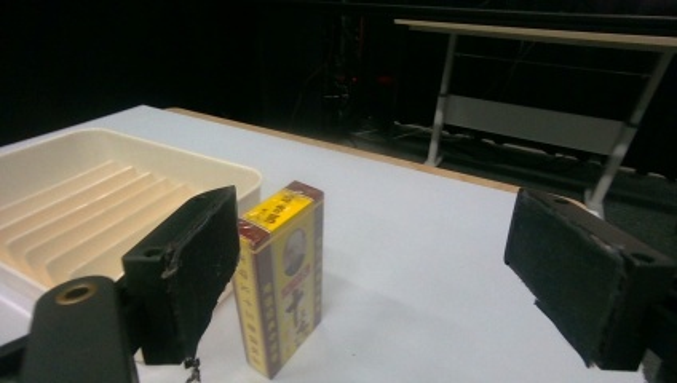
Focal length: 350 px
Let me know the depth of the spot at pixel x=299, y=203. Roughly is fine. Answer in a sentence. It's about 20 cm away.
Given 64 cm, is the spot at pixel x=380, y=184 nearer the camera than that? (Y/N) Y
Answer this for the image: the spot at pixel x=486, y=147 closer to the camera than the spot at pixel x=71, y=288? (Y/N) N
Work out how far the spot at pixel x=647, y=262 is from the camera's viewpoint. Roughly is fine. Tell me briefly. Approximately 6 cm.
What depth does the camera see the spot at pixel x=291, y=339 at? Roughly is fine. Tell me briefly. About 24 cm from the camera.
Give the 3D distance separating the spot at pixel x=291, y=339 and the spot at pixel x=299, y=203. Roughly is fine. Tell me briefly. Around 10 cm.
